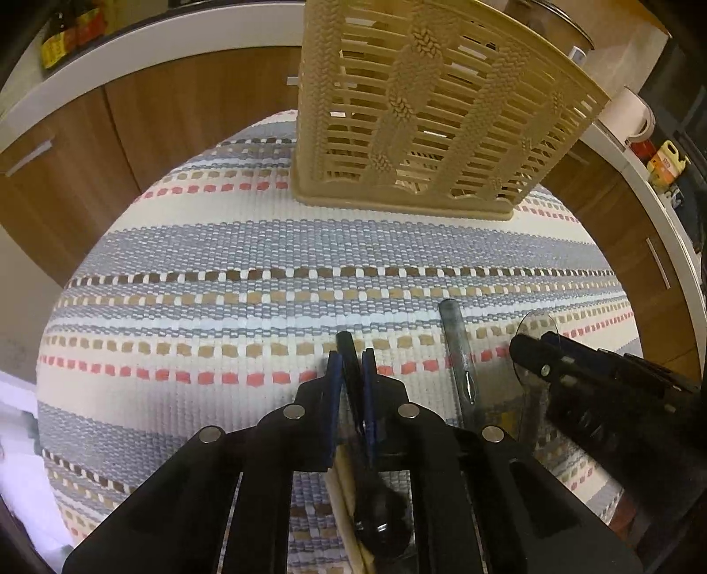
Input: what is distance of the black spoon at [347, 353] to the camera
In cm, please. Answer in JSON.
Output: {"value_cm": 12.9}
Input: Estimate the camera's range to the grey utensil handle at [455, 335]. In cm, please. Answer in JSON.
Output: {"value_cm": 14.5}
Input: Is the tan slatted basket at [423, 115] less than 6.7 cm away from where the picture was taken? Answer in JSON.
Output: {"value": false}
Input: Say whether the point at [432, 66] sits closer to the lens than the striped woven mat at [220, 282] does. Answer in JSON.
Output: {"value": true}
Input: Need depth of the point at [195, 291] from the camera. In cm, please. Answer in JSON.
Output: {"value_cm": 13.1}
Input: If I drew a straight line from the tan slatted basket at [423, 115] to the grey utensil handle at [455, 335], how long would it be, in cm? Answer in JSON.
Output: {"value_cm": 11.9}
